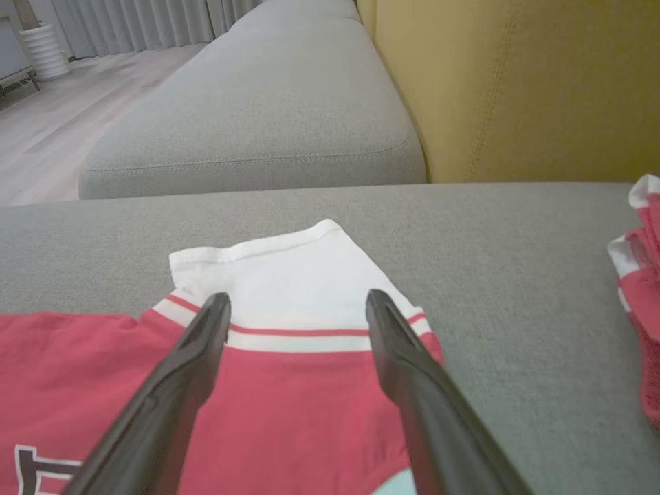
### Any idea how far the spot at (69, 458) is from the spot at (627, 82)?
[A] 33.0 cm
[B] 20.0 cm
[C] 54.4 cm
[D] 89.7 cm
C

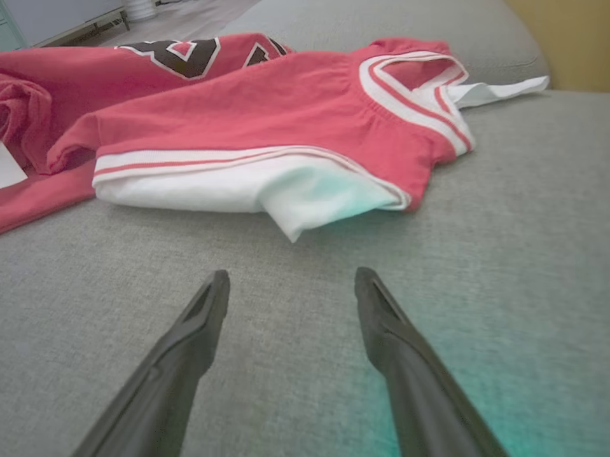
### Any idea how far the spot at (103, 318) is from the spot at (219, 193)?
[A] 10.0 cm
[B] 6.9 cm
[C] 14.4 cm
B

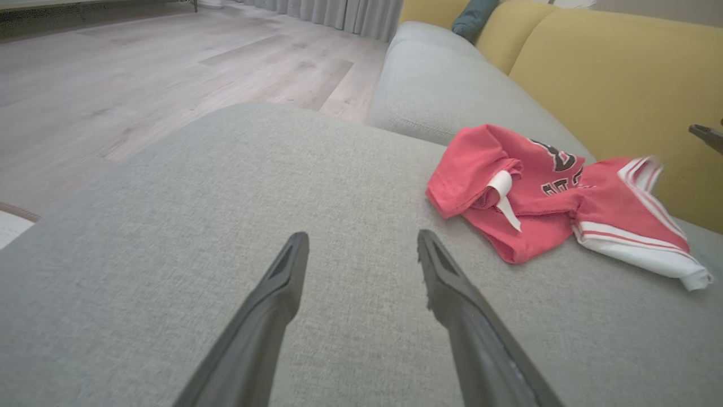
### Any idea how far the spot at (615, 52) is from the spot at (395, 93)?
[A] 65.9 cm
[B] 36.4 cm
A

